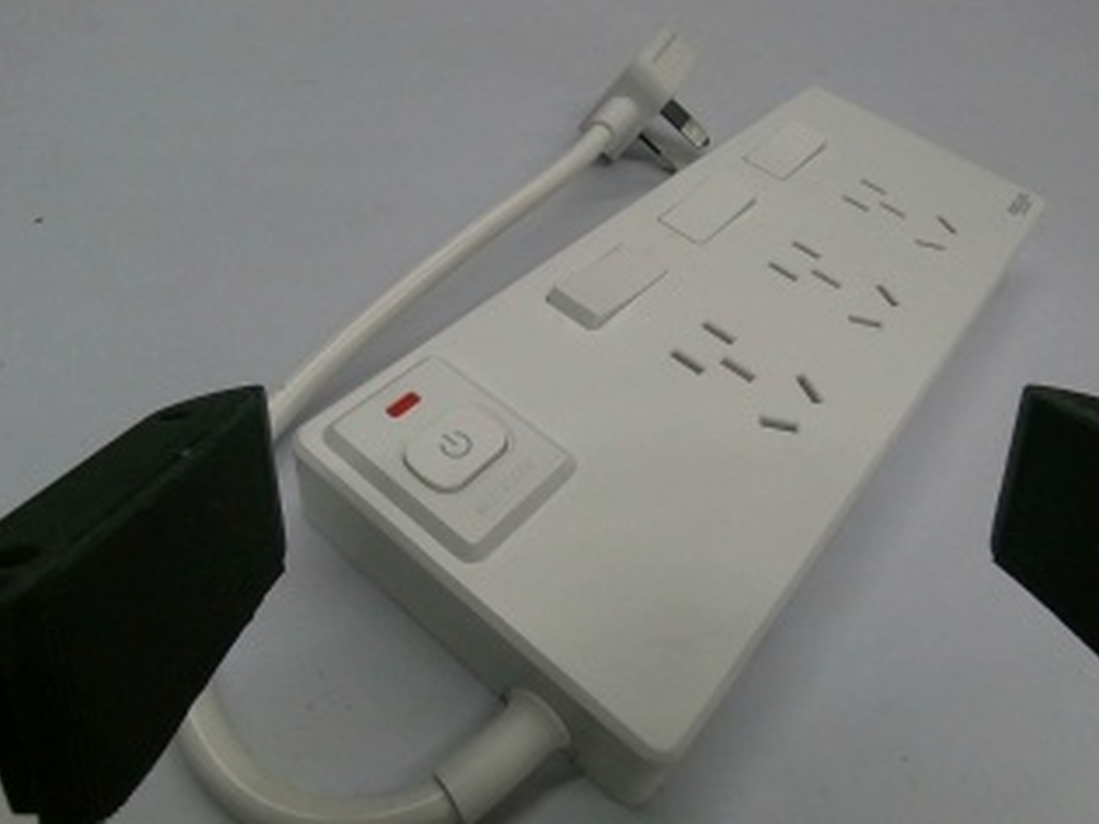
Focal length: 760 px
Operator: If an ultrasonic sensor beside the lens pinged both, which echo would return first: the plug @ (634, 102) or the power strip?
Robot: the power strip
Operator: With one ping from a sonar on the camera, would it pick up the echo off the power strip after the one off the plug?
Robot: no
